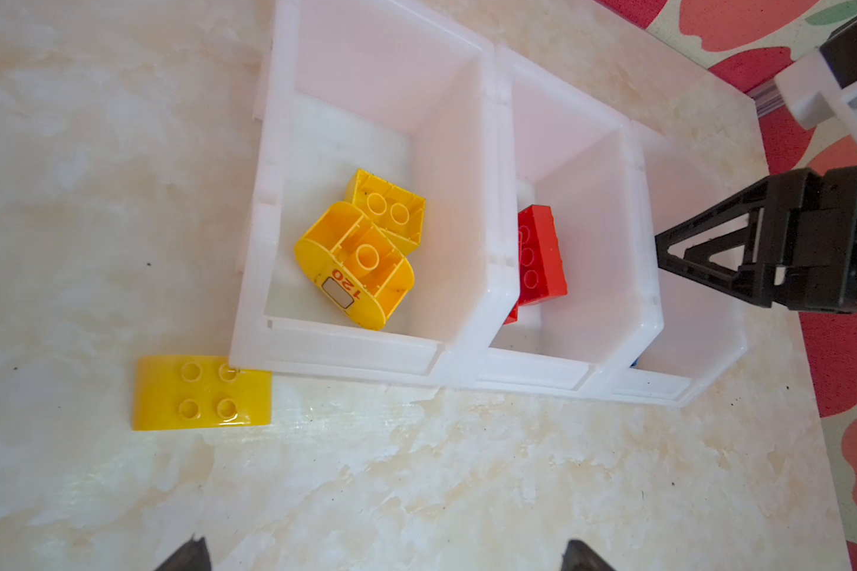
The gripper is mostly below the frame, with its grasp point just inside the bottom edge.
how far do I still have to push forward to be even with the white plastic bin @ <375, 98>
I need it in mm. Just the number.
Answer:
231
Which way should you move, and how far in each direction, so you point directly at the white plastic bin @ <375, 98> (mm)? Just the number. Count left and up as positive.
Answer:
(3, 100)
